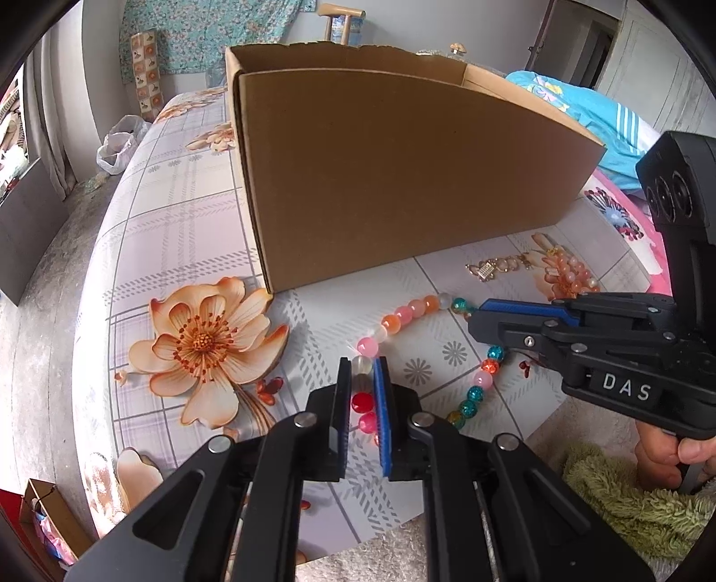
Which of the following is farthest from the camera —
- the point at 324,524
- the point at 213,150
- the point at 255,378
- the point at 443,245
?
the point at 213,150

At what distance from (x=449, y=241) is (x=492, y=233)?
0.153 feet

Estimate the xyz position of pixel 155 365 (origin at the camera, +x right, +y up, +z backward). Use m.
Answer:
(-0.102, -0.032, -0.108)

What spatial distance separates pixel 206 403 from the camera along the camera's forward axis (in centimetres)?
10.6

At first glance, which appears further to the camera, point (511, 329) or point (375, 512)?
point (511, 329)

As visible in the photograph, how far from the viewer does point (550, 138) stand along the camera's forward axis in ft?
0.363

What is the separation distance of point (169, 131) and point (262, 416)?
39.0cm

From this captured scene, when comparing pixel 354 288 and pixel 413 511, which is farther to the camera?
pixel 354 288

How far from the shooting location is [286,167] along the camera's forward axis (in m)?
0.085

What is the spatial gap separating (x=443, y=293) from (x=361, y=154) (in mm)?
99

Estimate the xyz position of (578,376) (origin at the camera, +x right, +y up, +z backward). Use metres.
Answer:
(0.081, -0.027, -0.075)

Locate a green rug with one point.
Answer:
[636, 506]

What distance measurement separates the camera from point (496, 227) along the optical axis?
184 millimetres

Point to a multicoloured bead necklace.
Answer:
(410, 312)

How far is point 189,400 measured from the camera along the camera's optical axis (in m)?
0.104

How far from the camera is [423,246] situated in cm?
16.6

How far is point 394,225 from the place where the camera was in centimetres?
13.6

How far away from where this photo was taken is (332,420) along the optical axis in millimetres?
79

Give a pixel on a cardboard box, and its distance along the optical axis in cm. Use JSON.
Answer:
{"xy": [403, 179], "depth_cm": 10.9}
